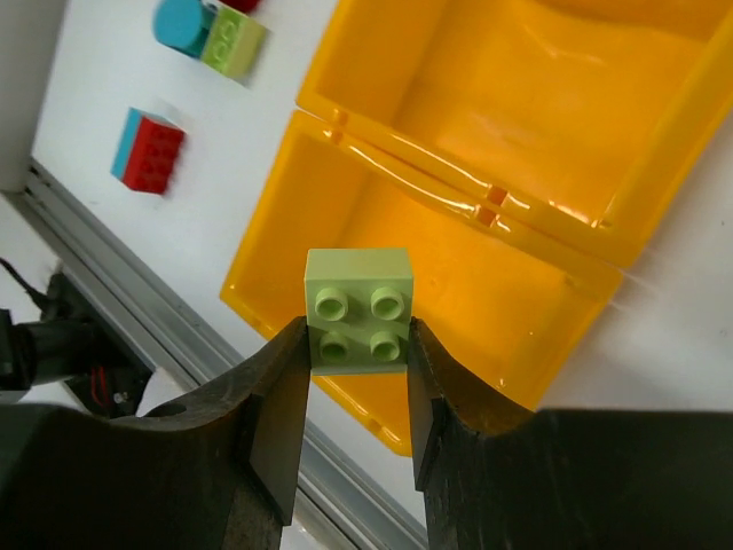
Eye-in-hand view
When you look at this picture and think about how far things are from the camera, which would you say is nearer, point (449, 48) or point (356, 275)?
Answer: Point (356, 275).
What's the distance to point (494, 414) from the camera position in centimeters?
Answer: Approx. 7.3 cm.
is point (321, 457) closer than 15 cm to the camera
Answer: No.
